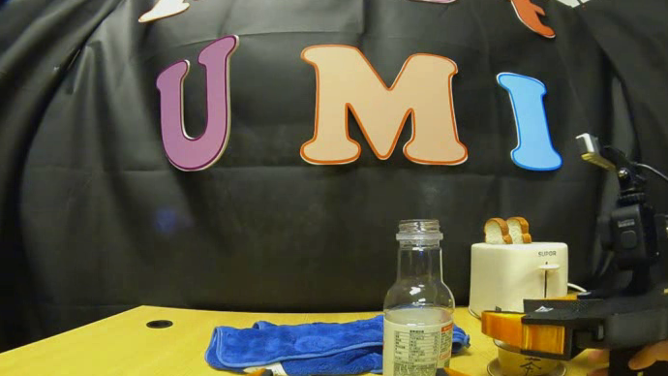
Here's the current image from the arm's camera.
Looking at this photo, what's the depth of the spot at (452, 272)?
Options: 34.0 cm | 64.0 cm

64.0 cm

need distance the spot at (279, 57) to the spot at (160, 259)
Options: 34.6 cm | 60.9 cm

60.9 cm

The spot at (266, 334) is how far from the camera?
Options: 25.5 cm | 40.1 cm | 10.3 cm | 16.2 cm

40.1 cm

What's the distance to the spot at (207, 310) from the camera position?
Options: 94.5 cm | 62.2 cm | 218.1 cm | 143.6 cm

62.2 cm

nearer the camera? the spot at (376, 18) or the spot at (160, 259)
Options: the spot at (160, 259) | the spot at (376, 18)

the spot at (160, 259)

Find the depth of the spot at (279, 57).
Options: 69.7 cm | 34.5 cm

69.7 cm

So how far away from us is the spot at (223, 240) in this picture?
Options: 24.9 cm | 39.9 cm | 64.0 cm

64.0 cm

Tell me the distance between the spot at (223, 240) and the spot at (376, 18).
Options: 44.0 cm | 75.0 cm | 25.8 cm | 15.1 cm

75.0 cm

